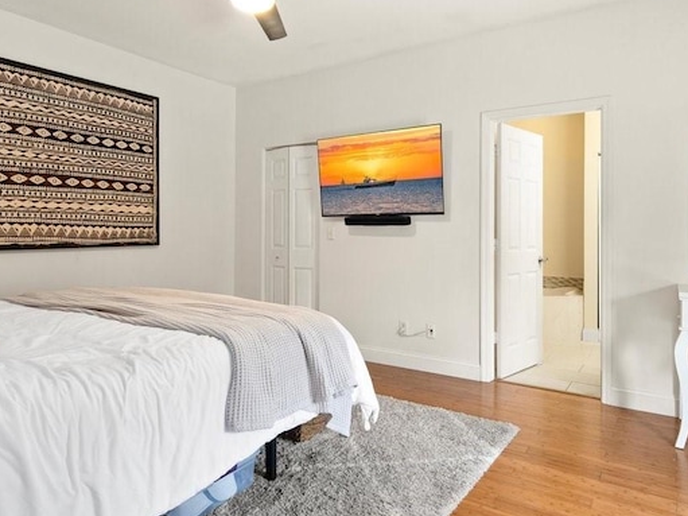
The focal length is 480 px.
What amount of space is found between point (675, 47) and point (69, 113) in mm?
4208

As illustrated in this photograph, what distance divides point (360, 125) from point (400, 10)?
1153 millimetres

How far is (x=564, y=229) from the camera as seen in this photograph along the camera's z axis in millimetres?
5629

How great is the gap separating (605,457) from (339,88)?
344 cm

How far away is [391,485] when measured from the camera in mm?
2174

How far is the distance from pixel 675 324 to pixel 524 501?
5.48ft

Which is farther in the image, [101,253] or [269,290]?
[269,290]

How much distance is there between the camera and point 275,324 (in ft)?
6.76

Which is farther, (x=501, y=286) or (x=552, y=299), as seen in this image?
(x=552, y=299)

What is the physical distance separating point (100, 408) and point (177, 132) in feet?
11.9

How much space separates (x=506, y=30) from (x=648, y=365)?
8.24ft

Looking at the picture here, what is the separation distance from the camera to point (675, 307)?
2954 millimetres

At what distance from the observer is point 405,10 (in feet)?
10.5

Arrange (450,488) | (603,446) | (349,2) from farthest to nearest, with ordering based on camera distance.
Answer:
1. (349,2)
2. (603,446)
3. (450,488)

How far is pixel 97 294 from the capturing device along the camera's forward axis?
2862 millimetres

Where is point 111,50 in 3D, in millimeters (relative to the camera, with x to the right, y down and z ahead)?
(-1924, -1717, 3942)

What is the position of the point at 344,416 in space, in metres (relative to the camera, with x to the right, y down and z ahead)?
(0.00, 0.70, 2.15)

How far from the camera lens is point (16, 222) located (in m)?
3.41

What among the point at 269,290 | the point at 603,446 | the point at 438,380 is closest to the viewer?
the point at 603,446

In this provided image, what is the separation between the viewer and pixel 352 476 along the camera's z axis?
2.25 metres

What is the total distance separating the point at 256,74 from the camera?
4629 mm

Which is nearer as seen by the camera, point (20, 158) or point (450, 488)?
point (450, 488)

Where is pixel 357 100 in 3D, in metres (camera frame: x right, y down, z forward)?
(0.12, -1.40, 4.23)
